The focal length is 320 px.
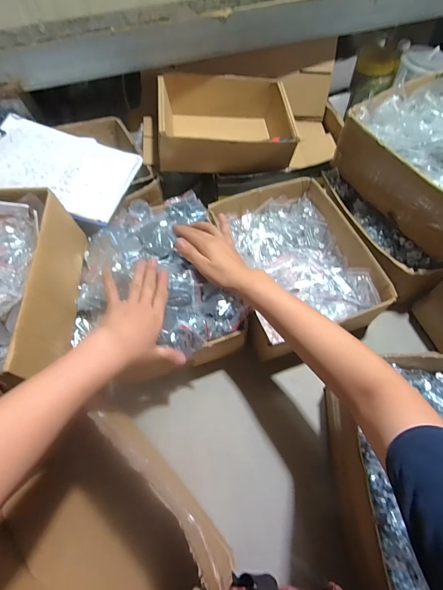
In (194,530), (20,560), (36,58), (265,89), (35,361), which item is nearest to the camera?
(194,530)

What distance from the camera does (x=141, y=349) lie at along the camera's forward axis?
1.382ft

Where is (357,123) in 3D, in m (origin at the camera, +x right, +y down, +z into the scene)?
(0.246, -0.314, 0.576)

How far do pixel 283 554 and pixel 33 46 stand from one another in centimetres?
97.6

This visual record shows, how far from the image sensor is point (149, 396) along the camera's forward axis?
603 mm

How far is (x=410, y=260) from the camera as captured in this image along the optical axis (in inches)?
23.74

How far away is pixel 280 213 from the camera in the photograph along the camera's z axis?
72.3 centimetres

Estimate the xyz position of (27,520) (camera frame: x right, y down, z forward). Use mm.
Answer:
(-317, 366, 532)

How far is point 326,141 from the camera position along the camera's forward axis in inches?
32.26

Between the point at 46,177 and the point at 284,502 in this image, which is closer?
the point at 284,502

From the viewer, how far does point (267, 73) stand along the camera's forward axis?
2.565 ft

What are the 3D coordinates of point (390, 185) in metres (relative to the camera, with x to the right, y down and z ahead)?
(0.306, -0.200, 0.581)

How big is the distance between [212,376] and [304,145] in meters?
0.631

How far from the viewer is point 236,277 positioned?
1.595 feet

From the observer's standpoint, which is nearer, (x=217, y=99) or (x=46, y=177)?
(x=46, y=177)

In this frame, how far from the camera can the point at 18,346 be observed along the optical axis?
0.390 m

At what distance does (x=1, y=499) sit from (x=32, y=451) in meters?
0.037

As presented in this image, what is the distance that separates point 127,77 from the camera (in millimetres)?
788

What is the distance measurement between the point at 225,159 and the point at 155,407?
52.4 centimetres

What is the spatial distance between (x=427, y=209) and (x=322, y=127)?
0.415 m

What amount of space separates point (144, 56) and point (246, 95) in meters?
0.270

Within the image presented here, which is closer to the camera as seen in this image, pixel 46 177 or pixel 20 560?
pixel 20 560

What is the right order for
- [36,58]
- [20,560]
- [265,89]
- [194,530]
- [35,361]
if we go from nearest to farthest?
1. [194,530]
2. [35,361]
3. [20,560]
4. [36,58]
5. [265,89]
